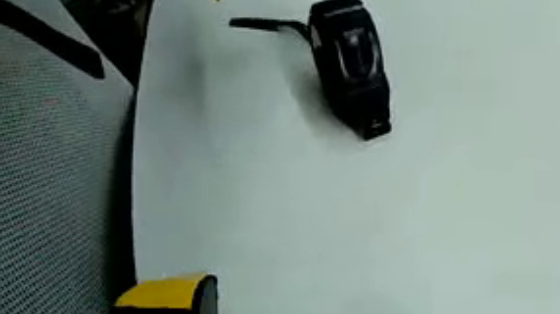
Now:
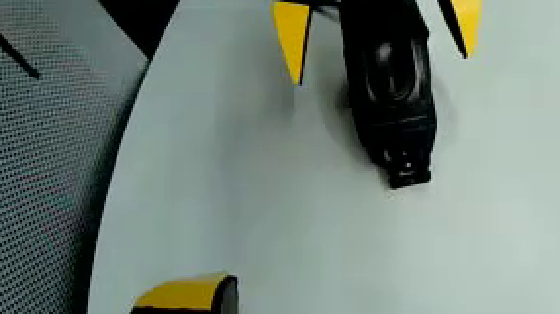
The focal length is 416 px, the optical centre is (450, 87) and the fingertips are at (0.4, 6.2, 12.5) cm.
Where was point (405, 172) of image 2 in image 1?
[375, 124]
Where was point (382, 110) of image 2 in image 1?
[351, 84]
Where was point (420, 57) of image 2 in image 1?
[374, 43]
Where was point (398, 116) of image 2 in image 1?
[363, 86]
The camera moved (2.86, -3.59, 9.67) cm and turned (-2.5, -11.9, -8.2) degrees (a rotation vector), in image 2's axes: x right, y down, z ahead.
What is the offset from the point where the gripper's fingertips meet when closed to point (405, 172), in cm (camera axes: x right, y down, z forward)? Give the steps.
Match in image 1: (375, 124)
Lens distortion: small
Corrected for the turn = (375, 124) rotated by (2.5, 11.9, 8.2) degrees = (459, 101)
Parallax in y = 101 - 172 = -71 px
Pixels from centre = 101 - 87 = 14 px
Depth = (focal length * move down - pixels from centre * move ahead) / parallax = (416 * (-3.59) - 14 * 9.67) / (-71) = (-1493.44 - 135.38) / (-71) = -1628.82 / (-71) = 22.9 cm
Right of the camera = (x - centre x) * depth / focal length = (405 - 450) * 22.9 / 416 = -2.5 cm
Down from the camera = (y - centre y) * depth / focal length = (172 - 87) * 22.9 / 416 = 4.7 cm
From the fingertips = (right, down, depth) - fingertips = (-2.5, 4.7, 22.9) - (0.4, 6.2, 12.5) = (-2.9, -1.5, 10.4) cm
Would the fingertips close on that exact spot? no
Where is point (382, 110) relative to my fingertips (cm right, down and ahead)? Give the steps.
Match in image 1: (351, 84)
Lens distortion: small
Corrected for the turn = (351, 84) rotated by (2.5, 11.9, 8.2) degrees = (442, 58)
Parallax in x = 442 - 382 = 60 px
Pixels from centre = 442 - 450 = -8 px
Depth = (focal length * move right - pixels from centre * move ahead) / parallax = (416 * 2.86 - (-8) * 9.67) / 60 = (1189.76 - (-77.36)) / 60 = 1267.12 / 60 = 21.1 cm
Right of the camera = (x - centre x) * depth / focal length = (382 - 450) * 21.1 / 416 = -3.4 cm
Down from the camera = (y - centre y) * depth / focal length = (110 - 87) * 21.1 / 416 = 1.2 cm
From the fingertips = (right, down, depth) - fingertips = (-3.4, 1.2, 21.1) - (0.4, 6.2, 12.5) = (-3.8, -5.0, 8.6) cm
Would the fingertips close on that exact spot? no
